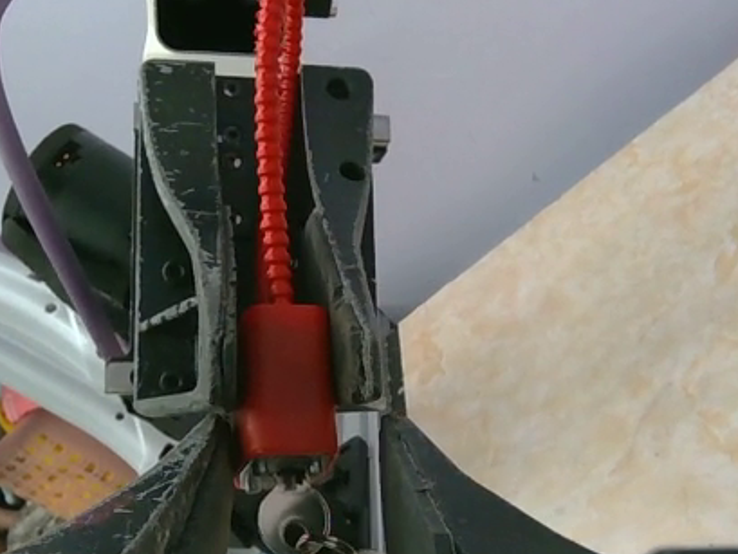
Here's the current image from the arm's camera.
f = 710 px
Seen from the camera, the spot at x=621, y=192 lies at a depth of 22.7 in.
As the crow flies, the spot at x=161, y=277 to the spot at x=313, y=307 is 2.2 in.
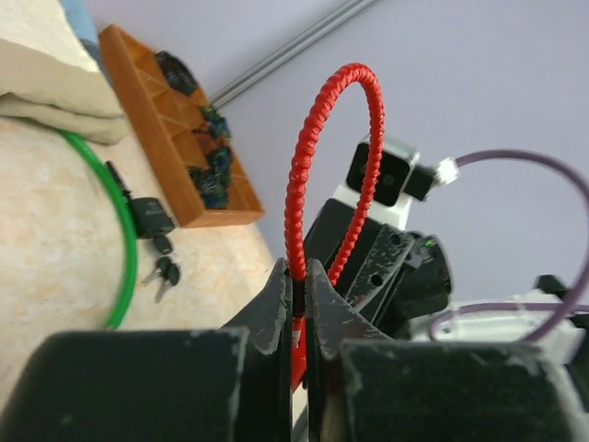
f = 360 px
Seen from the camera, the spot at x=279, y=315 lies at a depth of 3.5 in.
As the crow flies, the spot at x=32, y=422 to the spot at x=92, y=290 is 14.5 in.
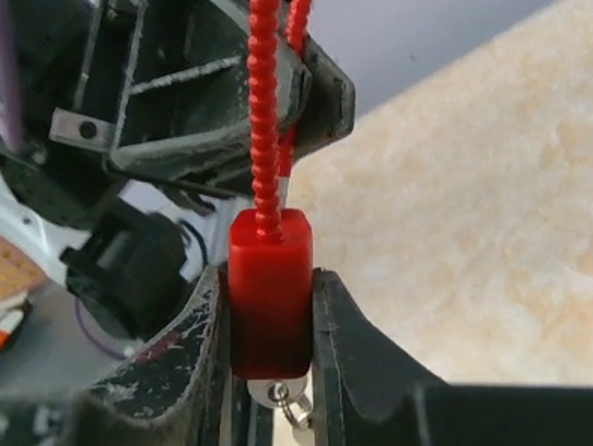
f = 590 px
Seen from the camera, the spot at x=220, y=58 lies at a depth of 6.6 in.
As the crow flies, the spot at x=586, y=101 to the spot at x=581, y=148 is 2.1 in.
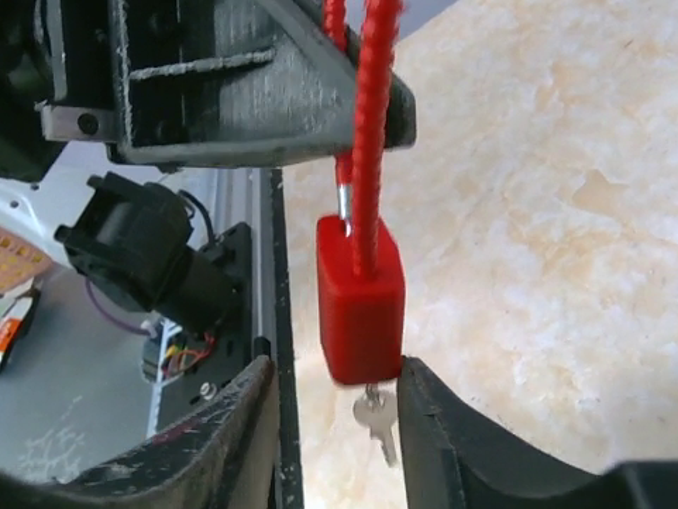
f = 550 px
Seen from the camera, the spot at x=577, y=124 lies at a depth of 15.1 in.
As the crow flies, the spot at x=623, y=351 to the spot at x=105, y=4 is 10.7 in.
